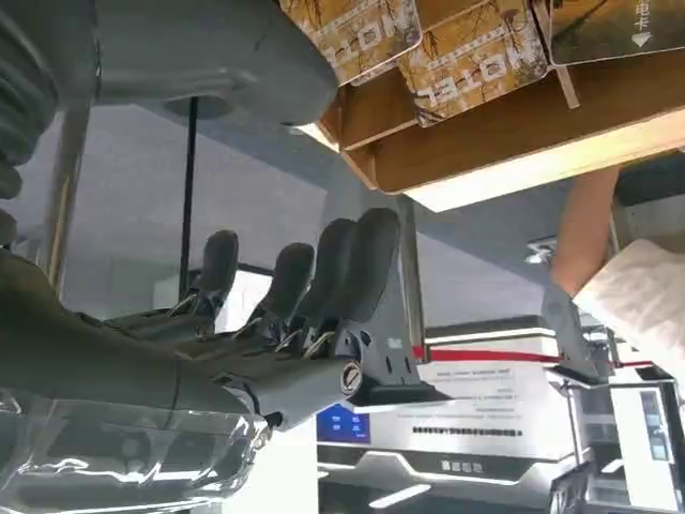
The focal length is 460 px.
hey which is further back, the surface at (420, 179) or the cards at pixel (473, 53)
the surface at (420, 179)

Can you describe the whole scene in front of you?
A dark grey robotic hand with jointed fingers fills the left side, partly covered in clear plastic. At the top right is a compartment with printed cards in it, and a person's arm in a white sleeve is at the right. Behind them is an indoor space with white and grey display panels, one with a red stripe and a small blue screen.

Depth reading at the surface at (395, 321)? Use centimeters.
about 137.8 cm

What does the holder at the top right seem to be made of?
It seems to be made of light brown wood.

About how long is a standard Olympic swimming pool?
50 metres

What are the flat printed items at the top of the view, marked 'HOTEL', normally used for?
Opening hotel room doors or switching on room power

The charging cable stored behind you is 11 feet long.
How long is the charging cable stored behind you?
11 feet

